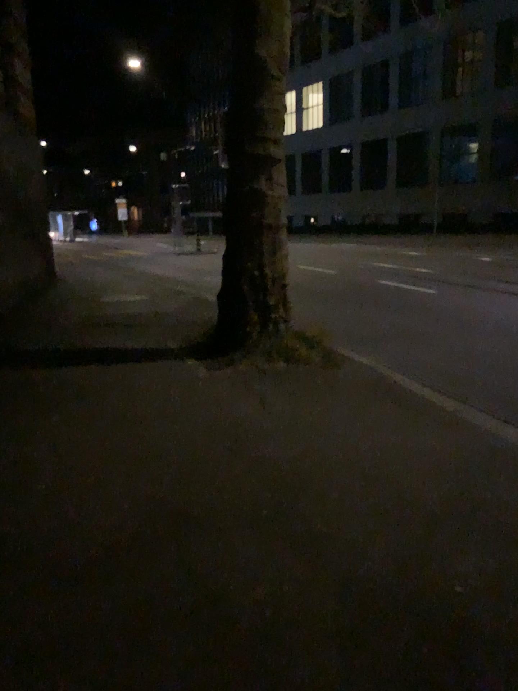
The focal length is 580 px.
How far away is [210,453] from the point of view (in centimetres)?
384

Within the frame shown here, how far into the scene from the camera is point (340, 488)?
3373 mm

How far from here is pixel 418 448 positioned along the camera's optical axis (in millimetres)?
4004

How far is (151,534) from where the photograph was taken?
9.32 ft

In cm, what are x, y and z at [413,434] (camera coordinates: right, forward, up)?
(114, 426, -71)

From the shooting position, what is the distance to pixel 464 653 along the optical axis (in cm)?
207

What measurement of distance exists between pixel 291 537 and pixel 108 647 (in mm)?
1047

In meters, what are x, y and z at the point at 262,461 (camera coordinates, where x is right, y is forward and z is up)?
(0.02, 3.73, -0.80)

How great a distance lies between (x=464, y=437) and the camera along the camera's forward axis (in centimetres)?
424

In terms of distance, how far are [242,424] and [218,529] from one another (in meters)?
1.53

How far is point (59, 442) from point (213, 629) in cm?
222

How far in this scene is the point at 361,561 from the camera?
263cm

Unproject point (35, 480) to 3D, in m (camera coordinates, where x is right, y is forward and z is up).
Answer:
(-1.32, 3.42, -0.84)

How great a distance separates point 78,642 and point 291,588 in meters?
0.86

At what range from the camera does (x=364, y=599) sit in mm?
2363

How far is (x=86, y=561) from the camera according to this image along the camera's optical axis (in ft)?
8.54

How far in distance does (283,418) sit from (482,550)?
203 centimetres
